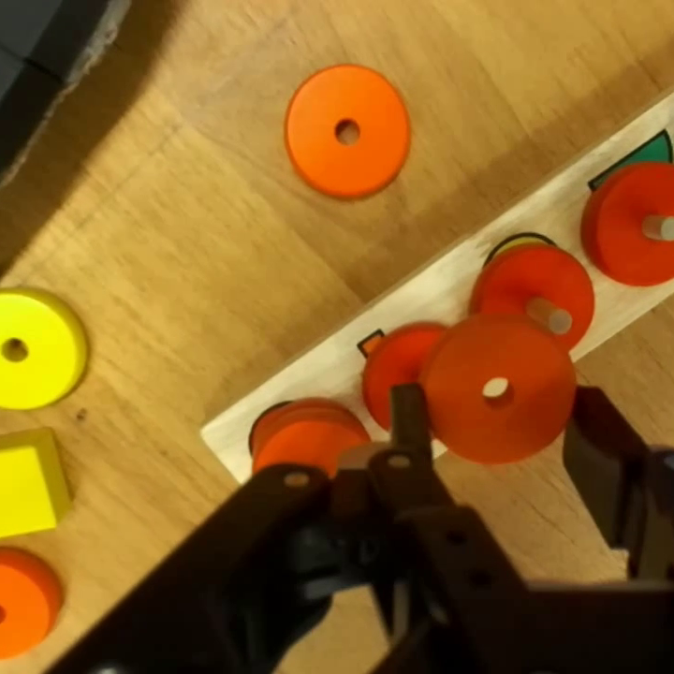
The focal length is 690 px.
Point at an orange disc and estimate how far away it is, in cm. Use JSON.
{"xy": [348, 118], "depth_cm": 19.8}
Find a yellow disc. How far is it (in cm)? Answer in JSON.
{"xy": [20, 349], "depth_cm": 21.1}
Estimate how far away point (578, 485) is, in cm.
16.5
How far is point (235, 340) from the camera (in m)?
0.220
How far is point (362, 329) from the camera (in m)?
0.211
